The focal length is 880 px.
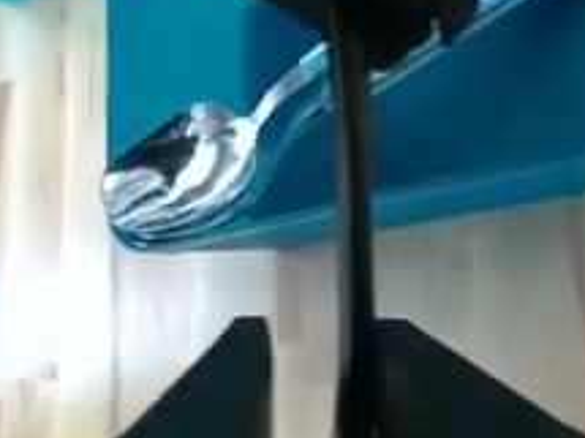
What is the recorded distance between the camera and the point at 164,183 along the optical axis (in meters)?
0.289

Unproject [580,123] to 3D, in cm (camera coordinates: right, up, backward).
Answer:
(8.9, 3.0, -27.9)

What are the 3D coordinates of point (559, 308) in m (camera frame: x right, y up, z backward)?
(0.081, -0.027, -0.276)

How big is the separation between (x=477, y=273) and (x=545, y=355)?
0.112ft

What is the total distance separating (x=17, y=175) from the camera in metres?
0.456

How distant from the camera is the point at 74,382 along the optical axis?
40.5 centimetres

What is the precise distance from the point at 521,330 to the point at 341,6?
0.180 m

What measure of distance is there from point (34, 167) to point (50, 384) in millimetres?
112

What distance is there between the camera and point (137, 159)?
0.300 meters

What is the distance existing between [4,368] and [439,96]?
0.264 meters

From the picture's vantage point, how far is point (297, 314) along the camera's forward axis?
336 mm

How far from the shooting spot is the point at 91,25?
1.435 ft

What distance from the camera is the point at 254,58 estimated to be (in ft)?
1.195

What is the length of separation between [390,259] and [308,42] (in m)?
0.095

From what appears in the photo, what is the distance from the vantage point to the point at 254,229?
0.271 m

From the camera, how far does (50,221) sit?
0.434 metres

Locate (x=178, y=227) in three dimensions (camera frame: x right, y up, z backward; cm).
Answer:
(-3.8, -0.3, -28.7)
